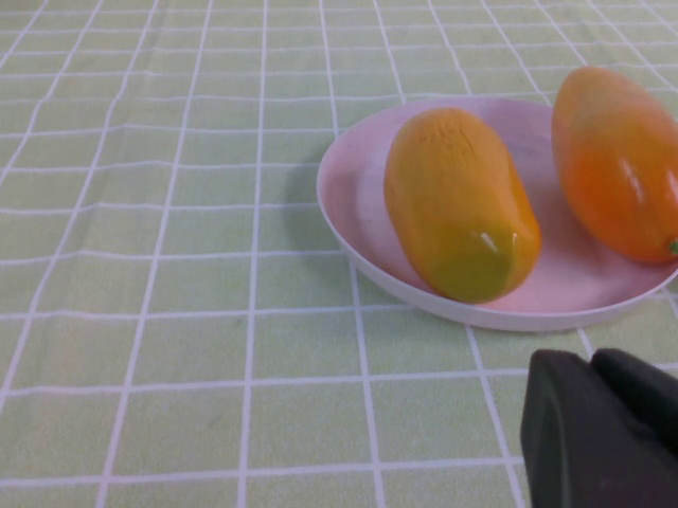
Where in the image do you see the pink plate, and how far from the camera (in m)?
[350, 201], 0.338 m

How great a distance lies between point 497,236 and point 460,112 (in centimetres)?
7.3

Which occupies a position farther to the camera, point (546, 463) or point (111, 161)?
point (111, 161)

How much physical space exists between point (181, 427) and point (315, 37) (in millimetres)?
347

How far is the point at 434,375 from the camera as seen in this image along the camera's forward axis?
260 mm

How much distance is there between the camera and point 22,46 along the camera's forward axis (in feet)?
1.562

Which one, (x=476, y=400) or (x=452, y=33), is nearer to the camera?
(x=476, y=400)

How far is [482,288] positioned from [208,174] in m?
0.178

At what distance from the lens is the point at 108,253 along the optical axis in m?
0.311

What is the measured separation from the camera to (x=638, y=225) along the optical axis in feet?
0.906

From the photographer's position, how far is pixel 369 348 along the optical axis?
0.270m

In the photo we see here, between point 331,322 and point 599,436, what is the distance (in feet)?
0.663

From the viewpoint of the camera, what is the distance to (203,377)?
258 mm

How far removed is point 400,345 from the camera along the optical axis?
0.890 feet

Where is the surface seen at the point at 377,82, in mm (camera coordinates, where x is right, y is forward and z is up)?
(29, 441, 128)

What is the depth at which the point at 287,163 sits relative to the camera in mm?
370

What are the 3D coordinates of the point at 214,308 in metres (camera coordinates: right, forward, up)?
(-0.054, 0.285, -0.018)

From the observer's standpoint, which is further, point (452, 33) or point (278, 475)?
point (452, 33)
